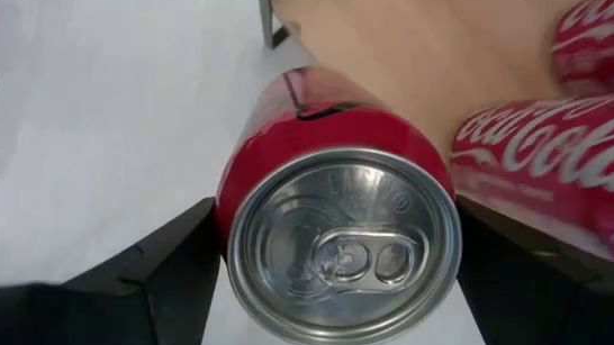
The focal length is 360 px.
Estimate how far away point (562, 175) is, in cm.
12.9
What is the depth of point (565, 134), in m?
0.134
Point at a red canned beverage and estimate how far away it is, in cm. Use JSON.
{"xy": [557, 159], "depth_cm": 13.2}
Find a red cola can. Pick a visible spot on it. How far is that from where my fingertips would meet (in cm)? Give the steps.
Where the fingertips would meet: pixel (335, 220), depth ≈ 10.9 cm
Red cola can: pixel (337, 216), depth ≈ 8.2 cm
Ahead = object depth − fingertip depth = 8.2 − 10.9 = -2.7 cm
Right of the fingertips ≈ -0.2 cm
Down from the fingertips ≈ -0.5 cm
Straight-line distance = √(ahead² + right² + down²) = √((-2.7)² + (-0.2)² + (-0.5)²) = 2.8 cm
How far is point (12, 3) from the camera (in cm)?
33.5
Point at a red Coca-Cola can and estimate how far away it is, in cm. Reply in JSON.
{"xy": [607, 39], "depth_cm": 17.5}
